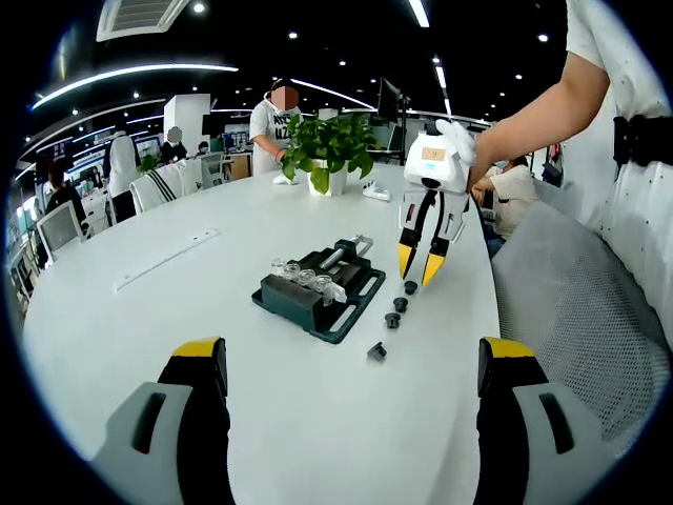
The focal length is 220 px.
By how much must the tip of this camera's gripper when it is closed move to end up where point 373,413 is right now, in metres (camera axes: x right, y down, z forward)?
(0.019, 0.083, 0.033)

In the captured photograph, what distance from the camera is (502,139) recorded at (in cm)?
24.0

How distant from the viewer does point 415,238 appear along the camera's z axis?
0.28 metres

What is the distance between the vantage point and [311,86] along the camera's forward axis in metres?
4.38

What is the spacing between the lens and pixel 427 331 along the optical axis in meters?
0.24

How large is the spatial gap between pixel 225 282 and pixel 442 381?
0.32m

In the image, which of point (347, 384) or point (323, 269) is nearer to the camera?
point (347, 384)

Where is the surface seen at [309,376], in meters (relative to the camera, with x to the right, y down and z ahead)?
(-0.036, 0.122, 0.183)

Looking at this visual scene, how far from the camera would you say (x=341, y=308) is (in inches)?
10.53

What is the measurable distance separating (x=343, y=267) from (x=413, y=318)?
12.0 cm

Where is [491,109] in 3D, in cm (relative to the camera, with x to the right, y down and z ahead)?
(366.3, -348.3, 395.4)

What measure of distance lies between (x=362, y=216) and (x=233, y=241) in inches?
12.91

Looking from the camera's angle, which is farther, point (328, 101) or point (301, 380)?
point (328, 101)

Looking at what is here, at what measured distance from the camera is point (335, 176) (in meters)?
0.71

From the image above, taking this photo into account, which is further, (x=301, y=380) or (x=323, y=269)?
(x=323, y=269)

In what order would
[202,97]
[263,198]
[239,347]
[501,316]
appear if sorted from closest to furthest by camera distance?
[239,347] < [501,316] < [263,198] < [202,97]

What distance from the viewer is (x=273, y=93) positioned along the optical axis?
1.26m

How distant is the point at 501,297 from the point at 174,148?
4544 millimetres

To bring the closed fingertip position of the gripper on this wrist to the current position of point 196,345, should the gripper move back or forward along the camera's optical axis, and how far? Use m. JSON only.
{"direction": "back", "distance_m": 0.035}

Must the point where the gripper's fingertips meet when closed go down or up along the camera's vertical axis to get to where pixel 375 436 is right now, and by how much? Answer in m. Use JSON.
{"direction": "down", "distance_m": 0.093}

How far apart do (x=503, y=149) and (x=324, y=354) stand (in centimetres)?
36.0

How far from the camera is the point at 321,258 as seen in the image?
338 mm

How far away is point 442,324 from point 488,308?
9.0cm

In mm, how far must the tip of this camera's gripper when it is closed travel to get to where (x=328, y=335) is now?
118

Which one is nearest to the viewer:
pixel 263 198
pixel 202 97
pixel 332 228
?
pixel 332 228

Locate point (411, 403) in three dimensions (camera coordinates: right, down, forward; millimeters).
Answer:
(57, 140, 156)

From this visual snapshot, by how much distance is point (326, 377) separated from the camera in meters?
0.18
